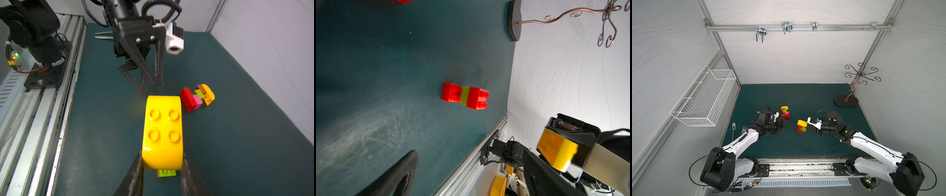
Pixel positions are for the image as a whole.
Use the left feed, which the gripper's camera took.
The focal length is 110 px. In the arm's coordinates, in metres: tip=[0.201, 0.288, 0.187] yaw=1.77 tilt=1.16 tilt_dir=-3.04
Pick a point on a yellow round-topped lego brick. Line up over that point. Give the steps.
Yellow round-topped lego brick: at (163, 132)
Going straight down, the gripper lands at: (159, 159)
Error right in the picture ≈ -0.002 m
Error up in the picture ≈ 0.015 m
Picture right, in the arm's axes = (cos(yaw), sin(yaw)) = (cos(1.77), sin(1.77)) = (-0.198, 0.980)
Picture up, in the arm's axes = (-sin(yaw), cos(yaw)) = (-0.980, -0.198)
Move = error right · picture right + error up · picture up = -0.002 · (-0.198, 0.980) + 0.015 · (-0.980, -0.198) = (-0.014, -0.005) m
New position = tip + move = (0.201, 0.288) + (-0.014, -0.005) = (0.187, 0.283) m
Distance to move = √((-0.014)² + (-0.005)²) = 0.015 m
Lined up before moving (within 0.02 m)? 0.015 < 0.02, so yes
